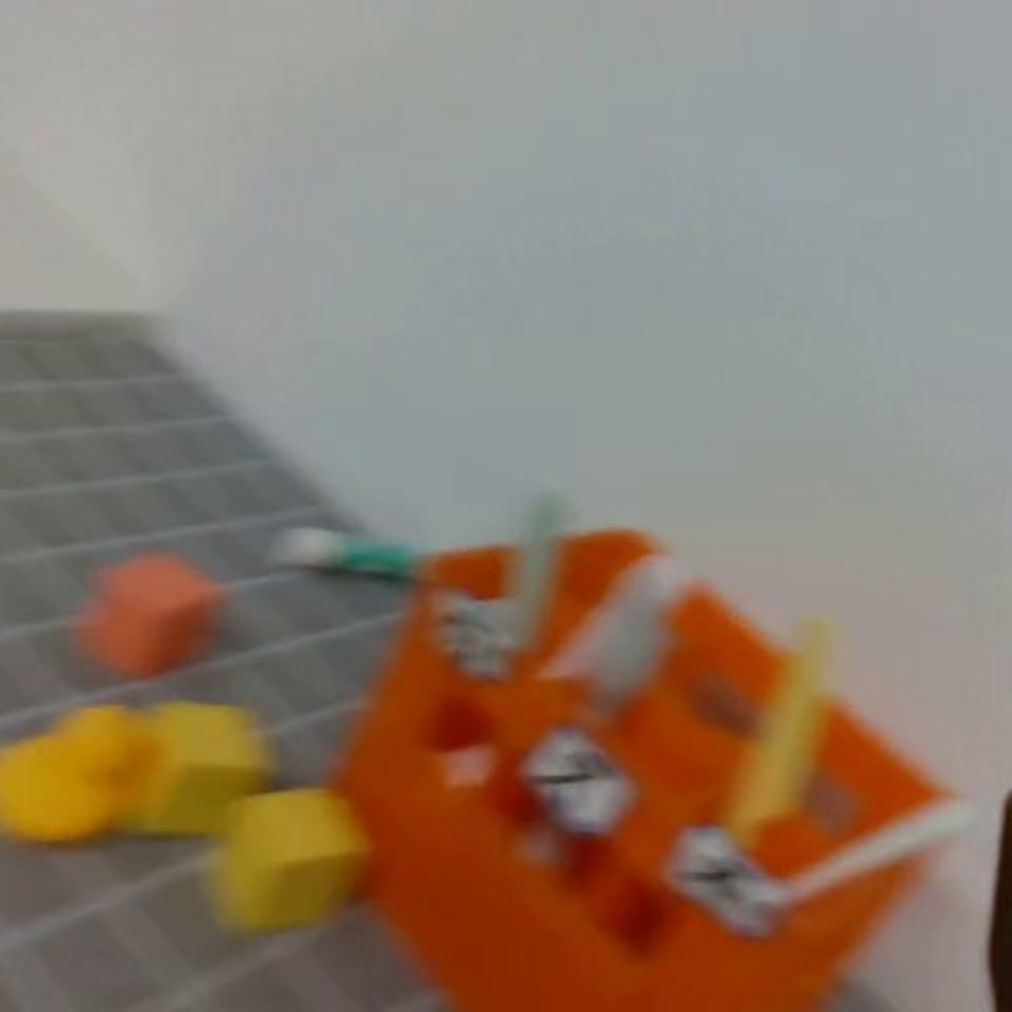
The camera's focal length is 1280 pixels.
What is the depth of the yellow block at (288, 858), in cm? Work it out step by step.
Actual span ~ 5.5 cm
Endpoints: (211, 867), (368, 850)
Span in the image = sqrt((368 - 211)**2 + (867 - 850)**2) = 158 px
Depth = focal length * actual span / span in the image = 1280 * 5.5 / 158 = 44.6 cm
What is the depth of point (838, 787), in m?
0.550
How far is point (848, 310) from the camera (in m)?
0.570
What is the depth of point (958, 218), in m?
0.537
